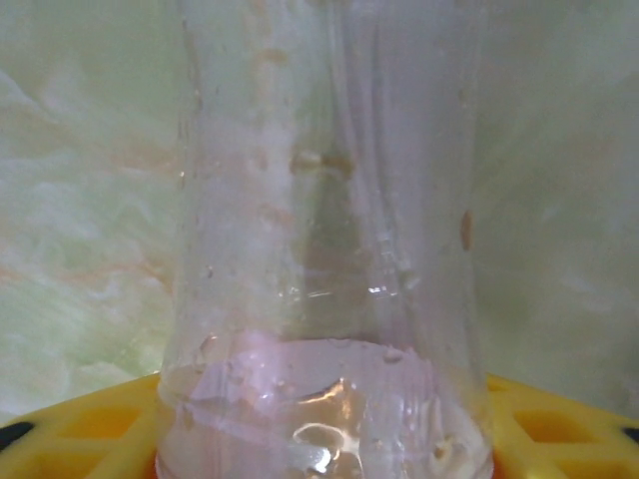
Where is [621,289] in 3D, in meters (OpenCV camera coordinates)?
(0.083, 0.014, 0.107)

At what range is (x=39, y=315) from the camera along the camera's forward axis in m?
0.108

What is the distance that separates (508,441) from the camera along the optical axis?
0.060 meters

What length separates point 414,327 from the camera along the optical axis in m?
0.106

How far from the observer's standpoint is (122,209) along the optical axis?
0.104m

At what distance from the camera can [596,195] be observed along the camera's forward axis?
0.103 meters

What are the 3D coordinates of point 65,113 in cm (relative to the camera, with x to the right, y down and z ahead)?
(-6.6, -3.2, 10.0)

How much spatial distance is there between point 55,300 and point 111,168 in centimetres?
4.0

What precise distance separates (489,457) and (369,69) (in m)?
0.086

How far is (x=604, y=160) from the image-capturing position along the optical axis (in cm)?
10.2

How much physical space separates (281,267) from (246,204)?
1.9 centimetres

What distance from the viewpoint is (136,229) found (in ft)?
0.342

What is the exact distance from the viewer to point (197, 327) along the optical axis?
0.106 meters
